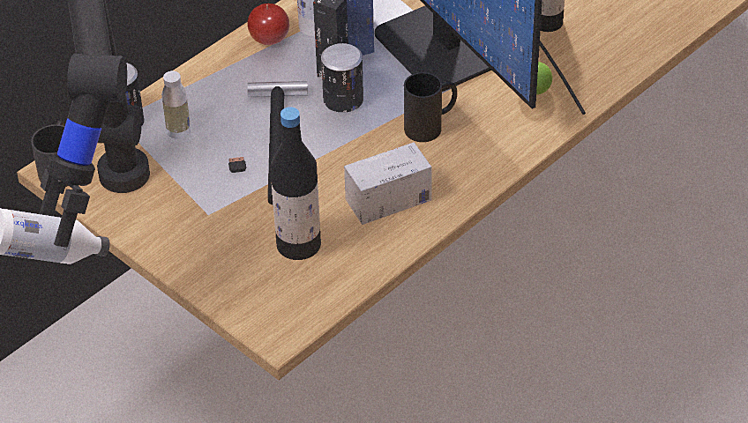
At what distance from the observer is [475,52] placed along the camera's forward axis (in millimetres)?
3381

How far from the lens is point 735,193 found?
4.325 metres

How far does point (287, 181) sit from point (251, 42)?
0.601 m

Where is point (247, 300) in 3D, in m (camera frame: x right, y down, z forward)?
(-0.209, 0.148, 3.078)

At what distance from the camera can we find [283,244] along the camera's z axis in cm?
312.4

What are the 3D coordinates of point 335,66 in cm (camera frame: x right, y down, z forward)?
(-6.8, -25.8, 331.7)

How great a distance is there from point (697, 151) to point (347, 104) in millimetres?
1331

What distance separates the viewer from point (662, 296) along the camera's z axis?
161.64 inches

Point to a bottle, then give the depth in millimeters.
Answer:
[175,106], 3297 millimeters

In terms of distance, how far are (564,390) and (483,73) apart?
2.662ft

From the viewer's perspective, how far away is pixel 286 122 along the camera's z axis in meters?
2.947

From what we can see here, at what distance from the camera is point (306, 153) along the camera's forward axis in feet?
9.860

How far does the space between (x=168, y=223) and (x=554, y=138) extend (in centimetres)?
70.6

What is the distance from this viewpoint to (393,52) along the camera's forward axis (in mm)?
3495

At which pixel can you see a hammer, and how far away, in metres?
(275, 107), 3.369 metres

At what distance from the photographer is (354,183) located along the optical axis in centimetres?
315.9

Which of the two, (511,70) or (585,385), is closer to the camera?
(511,70)

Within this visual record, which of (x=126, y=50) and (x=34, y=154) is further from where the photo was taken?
(x=126, y=50)

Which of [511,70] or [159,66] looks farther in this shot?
[159,66]
